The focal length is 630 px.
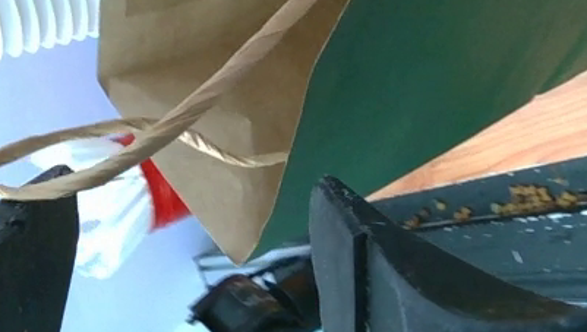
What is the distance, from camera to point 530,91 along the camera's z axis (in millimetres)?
333

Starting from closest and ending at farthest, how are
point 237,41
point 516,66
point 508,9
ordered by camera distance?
1. point 508,9
2. point 516,66
3. point 237,41

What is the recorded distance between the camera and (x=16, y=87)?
831mm

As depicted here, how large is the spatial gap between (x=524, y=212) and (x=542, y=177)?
0.102 feet

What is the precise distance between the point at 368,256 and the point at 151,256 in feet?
2.767

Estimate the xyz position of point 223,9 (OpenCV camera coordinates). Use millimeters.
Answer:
(-34, -75, 294)

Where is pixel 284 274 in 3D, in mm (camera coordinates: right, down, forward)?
(-12, 108, 654)

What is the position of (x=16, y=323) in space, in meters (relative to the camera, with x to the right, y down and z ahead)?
(-0.045, 0.026, 0.101)

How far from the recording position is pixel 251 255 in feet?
0.757

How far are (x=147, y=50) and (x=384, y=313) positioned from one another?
225 mm

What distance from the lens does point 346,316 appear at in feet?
0.340

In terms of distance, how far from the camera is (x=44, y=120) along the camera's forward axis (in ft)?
2.772

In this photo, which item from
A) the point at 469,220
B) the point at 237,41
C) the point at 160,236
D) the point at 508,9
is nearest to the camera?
the point at 508,9

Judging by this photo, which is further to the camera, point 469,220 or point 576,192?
point 469,220

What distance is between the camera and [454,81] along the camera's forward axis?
0.238 meters

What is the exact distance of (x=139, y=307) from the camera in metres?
0.881

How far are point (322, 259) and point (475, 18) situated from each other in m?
0.113

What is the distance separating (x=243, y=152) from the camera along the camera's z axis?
26.9cm

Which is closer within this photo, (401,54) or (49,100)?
(401,54)

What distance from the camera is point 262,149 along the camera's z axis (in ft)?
0.890

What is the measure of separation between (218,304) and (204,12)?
37.0 cm

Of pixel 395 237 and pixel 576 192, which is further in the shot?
pixel 576 192

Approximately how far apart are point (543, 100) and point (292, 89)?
0.208m
